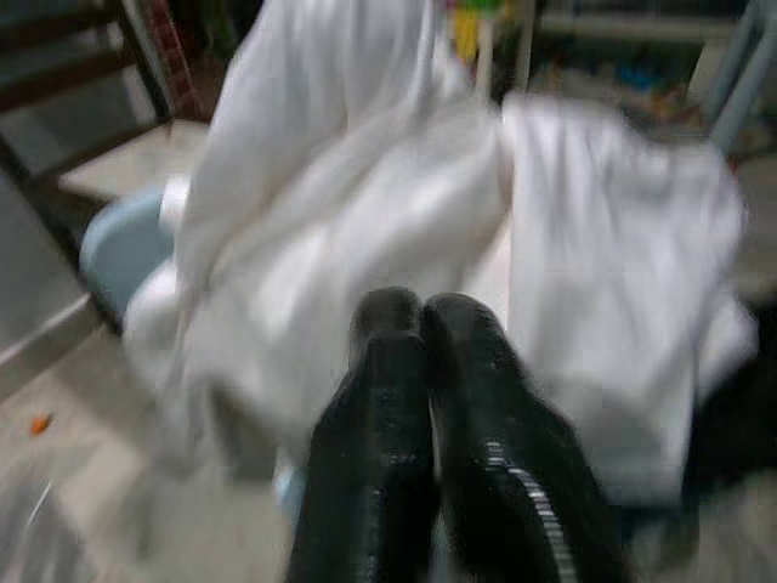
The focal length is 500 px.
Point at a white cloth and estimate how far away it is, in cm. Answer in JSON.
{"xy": [357, 173], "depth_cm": 24.5}
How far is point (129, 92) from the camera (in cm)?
109.5
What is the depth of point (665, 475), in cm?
17.8
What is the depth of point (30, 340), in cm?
103.8
